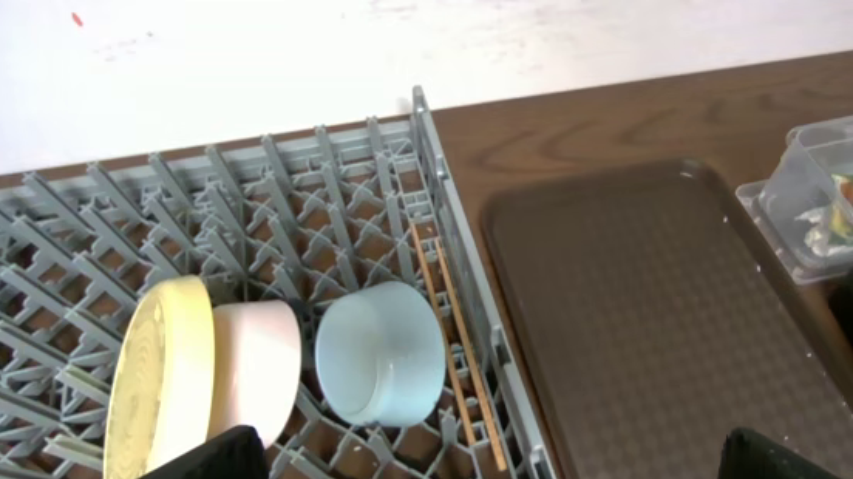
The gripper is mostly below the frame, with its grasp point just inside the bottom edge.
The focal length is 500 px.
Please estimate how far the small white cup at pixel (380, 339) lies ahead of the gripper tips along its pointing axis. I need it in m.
0.235 metres
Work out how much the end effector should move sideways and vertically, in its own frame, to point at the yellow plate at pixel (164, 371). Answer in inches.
Left by 7.6 inches, down by 4.3 inches
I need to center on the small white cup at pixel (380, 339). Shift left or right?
Left
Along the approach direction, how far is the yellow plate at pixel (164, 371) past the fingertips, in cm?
17.3 centimetres
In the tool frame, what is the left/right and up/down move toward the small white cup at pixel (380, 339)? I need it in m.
Left by 0.075 metres, down by 0.127 metres
